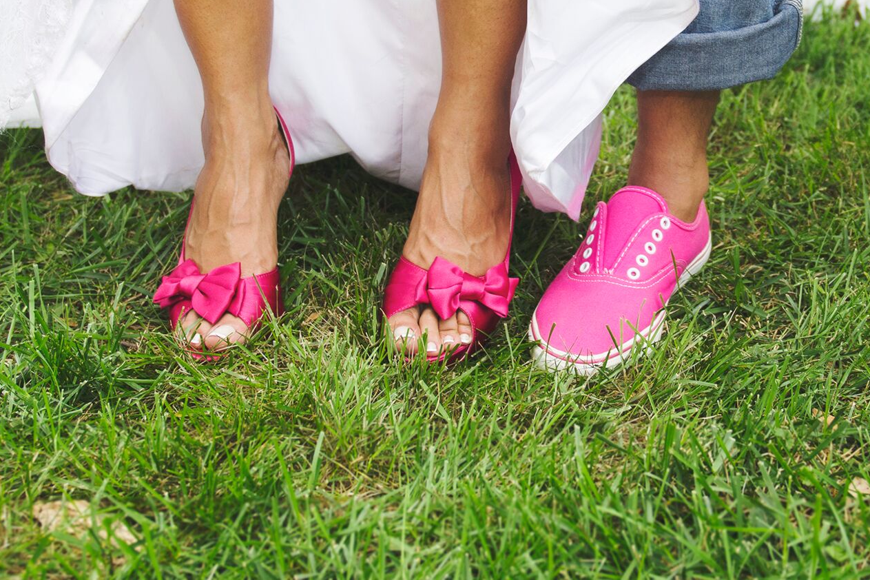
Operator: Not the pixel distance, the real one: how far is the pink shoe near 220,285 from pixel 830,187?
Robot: 55.5 cm.
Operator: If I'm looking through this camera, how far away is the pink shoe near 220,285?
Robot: 118.5 cm.
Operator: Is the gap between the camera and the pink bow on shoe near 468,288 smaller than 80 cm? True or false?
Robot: False.
